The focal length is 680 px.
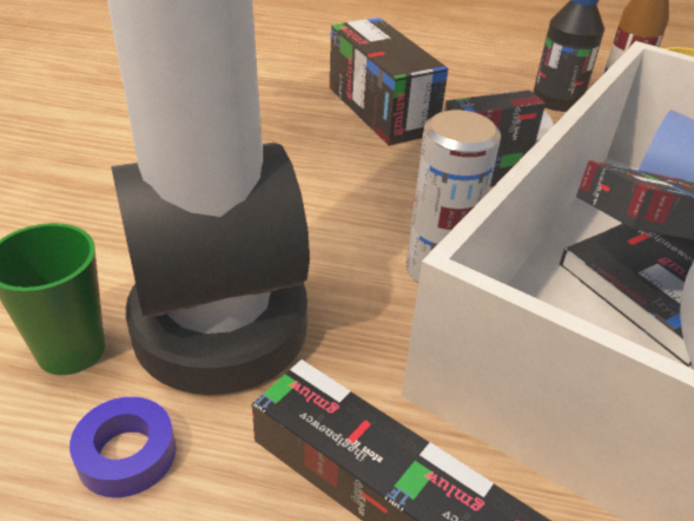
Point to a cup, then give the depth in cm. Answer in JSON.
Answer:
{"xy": [58, 307], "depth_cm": 41.3}

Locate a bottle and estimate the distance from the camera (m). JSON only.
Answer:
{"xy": [570, 50], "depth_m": 0.736}

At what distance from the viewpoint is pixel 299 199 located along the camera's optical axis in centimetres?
40.7

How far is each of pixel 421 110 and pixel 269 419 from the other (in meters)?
0.405

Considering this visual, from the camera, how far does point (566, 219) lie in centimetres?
61.7

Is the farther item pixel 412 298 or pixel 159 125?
pixel 412 298

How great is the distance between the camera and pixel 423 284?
15.40 inches

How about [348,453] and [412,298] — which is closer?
[348,453]

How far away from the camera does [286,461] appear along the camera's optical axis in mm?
412

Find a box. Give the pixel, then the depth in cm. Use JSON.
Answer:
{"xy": [655, 202], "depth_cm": 42.2}

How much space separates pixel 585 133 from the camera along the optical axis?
1.841ft

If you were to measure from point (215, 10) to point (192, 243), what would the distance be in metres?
0.127

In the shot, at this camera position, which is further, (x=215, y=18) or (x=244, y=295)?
(x=244, y=295)

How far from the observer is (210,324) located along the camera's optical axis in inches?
17.45

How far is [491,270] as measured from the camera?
484mm

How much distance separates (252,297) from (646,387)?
0.785 ft

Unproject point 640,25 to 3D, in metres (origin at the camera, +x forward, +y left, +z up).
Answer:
(0.721, -0.310, 0.248)

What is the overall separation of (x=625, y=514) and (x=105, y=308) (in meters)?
0.379

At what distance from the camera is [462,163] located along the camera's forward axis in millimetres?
461

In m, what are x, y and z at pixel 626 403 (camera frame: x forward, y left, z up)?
(0.350, -0.144, -0.074)
